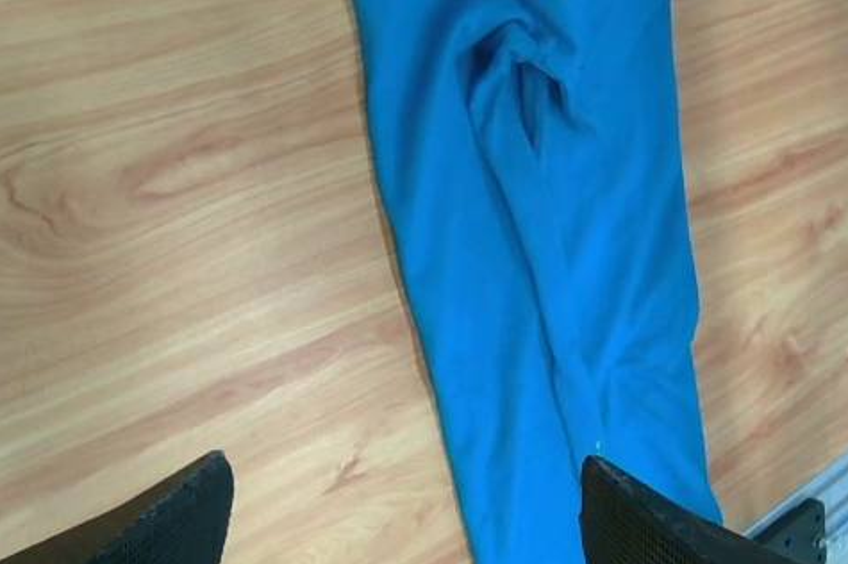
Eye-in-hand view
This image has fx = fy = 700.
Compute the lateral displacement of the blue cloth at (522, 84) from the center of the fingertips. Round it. 0.06 m to the right
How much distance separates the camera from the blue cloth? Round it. 0.34 m
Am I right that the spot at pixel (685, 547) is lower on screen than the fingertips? yes
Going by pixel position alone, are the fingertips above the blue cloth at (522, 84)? no
